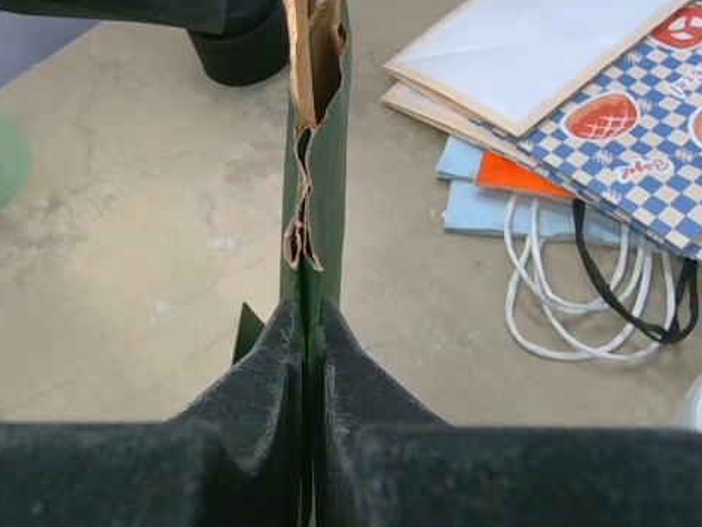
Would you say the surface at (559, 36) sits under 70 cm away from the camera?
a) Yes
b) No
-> a
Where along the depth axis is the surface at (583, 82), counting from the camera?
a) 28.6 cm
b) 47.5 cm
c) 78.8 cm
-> b
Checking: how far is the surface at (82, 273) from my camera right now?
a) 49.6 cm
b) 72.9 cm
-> a
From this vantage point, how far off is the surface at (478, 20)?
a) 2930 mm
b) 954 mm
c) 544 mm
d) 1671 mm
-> c
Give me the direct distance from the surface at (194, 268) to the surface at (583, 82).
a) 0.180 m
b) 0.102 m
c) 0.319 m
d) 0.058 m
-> c
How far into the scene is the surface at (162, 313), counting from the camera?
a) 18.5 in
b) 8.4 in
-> a
